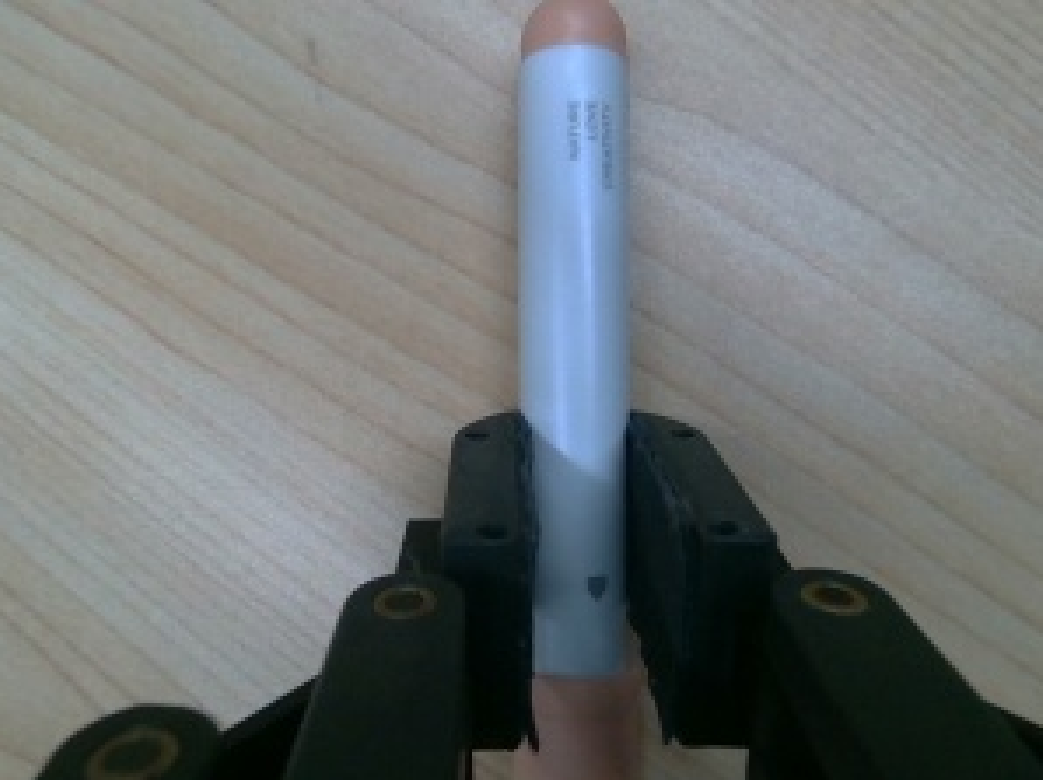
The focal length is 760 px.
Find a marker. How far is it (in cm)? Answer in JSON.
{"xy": [575, 96], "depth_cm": 8.3}
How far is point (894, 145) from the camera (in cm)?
11.1
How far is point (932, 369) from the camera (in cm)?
11.1
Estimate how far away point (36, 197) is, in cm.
11.1
